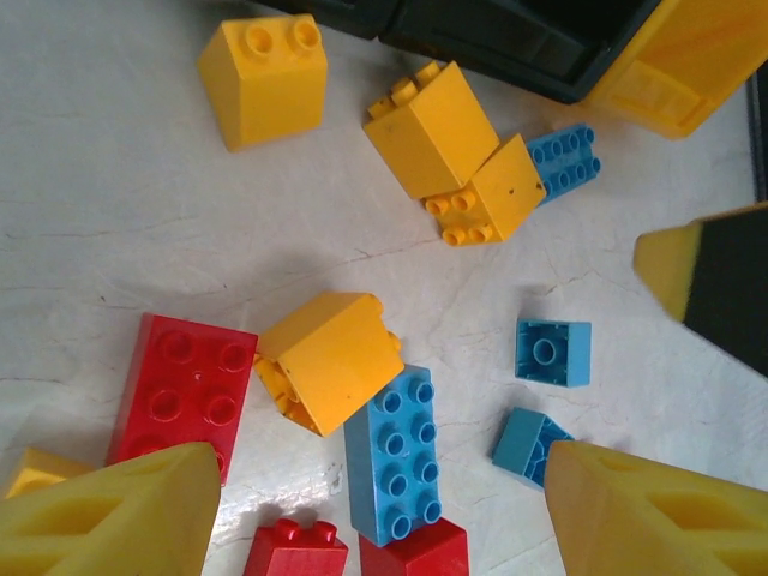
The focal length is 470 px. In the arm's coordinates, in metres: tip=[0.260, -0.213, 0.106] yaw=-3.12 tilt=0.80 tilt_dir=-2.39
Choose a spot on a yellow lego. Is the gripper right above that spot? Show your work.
Yellow lego: pixel (262, 66)
Where the gripper would land: (249, 411)
Gap right in the picture ~ -0.002 m
Gap up in the picture ~ 0.104 m
Picture right, in the arm's axes = (cos(yaw), sin(yaw)) = (cos(-3.12), sin(-3.12)) = (-1.000, -0.022)
Picture up, in the arm's axes = (-sin(yaw), cos(yaw)) = (0.022, -1.000)
Move = gap right * picture right + gap up * picture up = -0.002 * (-1.000, -0.022) + 0.104 * (0.022, -1.000) = (0.004, -0.104) m
Target = tip + move = (0.260, -0.213) + (0.004, -0.104) = (0.264, -0.317) m
Distance to move = sqrt(0.004**2 + (-0.104)**2) = 0.104 m
Lined up (within 0.02 m)? 0.104 >= 0.02, so no
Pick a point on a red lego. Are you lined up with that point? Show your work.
Red lego: pixel (283, 551)
Where the gripper would land: (249, 411)
Gap right in the picture ~ 0.016 m
Gap up in the picture ~ -0.050 m
Picture right, in the arm's axes = (cos(yaw), sin(yaw)) = (cos(-3.12), sin(-3.12)) = (-1.000, -0.022)
Picture up, in the arm's axes = (-sin(yaw), cos(yaw)) = (0.022, -1.000)
Move = gap right * picture right + gap up * picture up = 0.016 * (-1.000, -0.022) + (-0.050) * (0.022, -1.000) = (-0.017, 0.050) m
Target = tip + move = (0.260, -0.213) + (-0.017, 0.050) = (0.243, -0.163) m
Distance to move = sqrt((-0.017)**2 + 0.050**2) = 0.053 m
Lined up (within 0.02 m)? 0.053 >= 0.02, so no
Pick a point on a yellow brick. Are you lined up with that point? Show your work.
Yellow brick: pixel (430, 131)
Where the gripper would land: (249, 411)
Gap right in the picture ~ 0.063 m
Gap up in the picture ~ 0.098 m
Picture right, in the arm's axes = (cos(yaw), sin(yaw)) = (cos(-3.12), sin(-3.12)) = (-1.000, -0.022)
Picture up, in the arm's axes = (-sin(yaw), cos(yaw)) = (0.022, -1.000)
Move = gap right * picture right + gap up * picture up = 0.063 * (-1.000, -0.022) + 0.098 * (0.022, -1.000) = (-0.061, -0.099) m
Target = tip + move = (0.260, -0.213) + (-0.061, -0.099) = (0.199, -0.312) m
Distance to move = sqrt((-0.061)**2 + (-0.099)**2) = 0.116 m
Lined up (within 0.02 m)? 0.116 >= 0.02, so no
